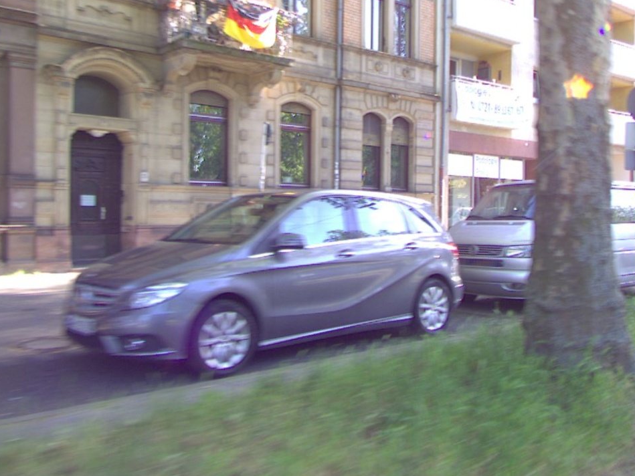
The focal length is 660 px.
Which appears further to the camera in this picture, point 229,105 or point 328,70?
point 328,70

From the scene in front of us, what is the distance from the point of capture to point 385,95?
18.2 metres

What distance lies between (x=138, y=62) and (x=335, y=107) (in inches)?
226

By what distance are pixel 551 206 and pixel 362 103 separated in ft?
43.2

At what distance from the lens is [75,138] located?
1333 centimetres

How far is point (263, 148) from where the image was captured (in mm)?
15744

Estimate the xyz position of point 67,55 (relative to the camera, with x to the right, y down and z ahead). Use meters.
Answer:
(-4.70, -3.30, 12.19)

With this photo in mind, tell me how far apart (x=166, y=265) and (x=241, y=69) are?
422 inches

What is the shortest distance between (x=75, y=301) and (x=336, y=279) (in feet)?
7.54

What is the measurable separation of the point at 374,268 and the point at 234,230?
4.62 feet

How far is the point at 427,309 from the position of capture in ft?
23.2

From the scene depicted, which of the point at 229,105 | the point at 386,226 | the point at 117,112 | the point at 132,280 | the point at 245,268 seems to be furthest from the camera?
the point at 229,105

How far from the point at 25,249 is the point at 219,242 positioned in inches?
316

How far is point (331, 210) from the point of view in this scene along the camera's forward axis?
22.1 feet

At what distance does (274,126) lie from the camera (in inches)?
628

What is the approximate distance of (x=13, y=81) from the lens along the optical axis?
11873 millimetres

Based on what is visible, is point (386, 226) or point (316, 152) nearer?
point (386, 226)

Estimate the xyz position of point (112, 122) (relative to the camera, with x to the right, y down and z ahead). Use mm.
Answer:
(-4157, -2247, 13174)

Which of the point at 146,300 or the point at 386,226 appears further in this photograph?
the point at 386,226

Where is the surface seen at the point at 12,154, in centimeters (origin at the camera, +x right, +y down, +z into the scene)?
(-561, -148, 1192)

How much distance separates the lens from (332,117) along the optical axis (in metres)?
17.2

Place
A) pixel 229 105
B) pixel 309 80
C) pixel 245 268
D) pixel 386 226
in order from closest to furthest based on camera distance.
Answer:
pixel 245 268 < pixel 386 226 < pixel 229 105 < pixel 309 80

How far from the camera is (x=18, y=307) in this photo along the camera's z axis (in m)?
8.63
